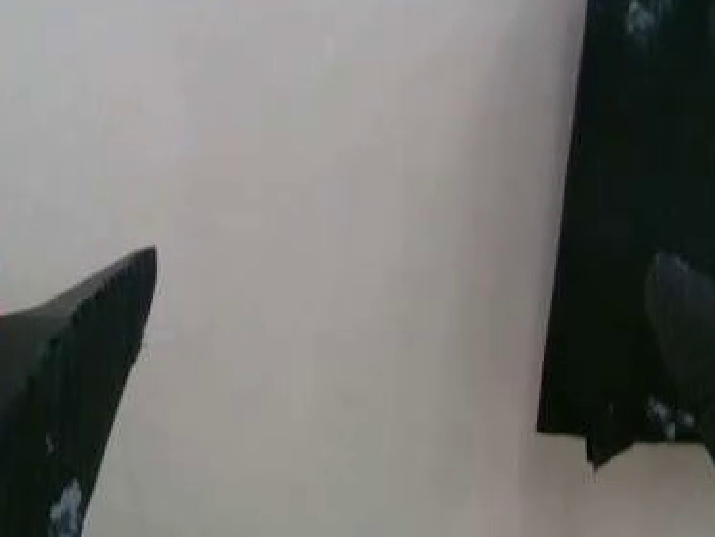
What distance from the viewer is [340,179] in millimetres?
479

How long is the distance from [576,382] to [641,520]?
0.18 meters

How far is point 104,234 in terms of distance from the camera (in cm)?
49.7

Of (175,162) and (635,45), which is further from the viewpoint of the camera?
(175,162)

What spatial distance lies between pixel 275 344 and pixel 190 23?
7.88 inches

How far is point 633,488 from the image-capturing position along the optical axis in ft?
1.79

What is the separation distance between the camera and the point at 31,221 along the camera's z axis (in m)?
0.49

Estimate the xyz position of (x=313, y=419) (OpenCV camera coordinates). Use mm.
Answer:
(-37, 98, 536)

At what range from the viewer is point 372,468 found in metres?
0.55

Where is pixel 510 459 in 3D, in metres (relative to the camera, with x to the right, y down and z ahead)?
(0.134, 0.125, 0.540)

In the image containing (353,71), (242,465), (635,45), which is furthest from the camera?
(242,465)

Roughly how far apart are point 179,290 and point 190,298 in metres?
0.01

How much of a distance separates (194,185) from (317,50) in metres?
0.12

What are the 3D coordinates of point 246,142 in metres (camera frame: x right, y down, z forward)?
(-0.084, -0.071, 0.474)

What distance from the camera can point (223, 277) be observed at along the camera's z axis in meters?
0.50

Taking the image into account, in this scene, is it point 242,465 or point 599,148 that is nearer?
point 599,148

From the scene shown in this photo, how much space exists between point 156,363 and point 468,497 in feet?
0.94

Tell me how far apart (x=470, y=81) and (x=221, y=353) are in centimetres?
26.1

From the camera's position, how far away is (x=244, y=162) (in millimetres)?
478

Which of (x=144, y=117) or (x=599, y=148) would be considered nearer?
(x=599, y=148)

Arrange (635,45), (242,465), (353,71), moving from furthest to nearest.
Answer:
(242,465) → (353,71) → (635,45)

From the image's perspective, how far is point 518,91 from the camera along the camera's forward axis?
1.502 feet

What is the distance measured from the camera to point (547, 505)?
553 mm
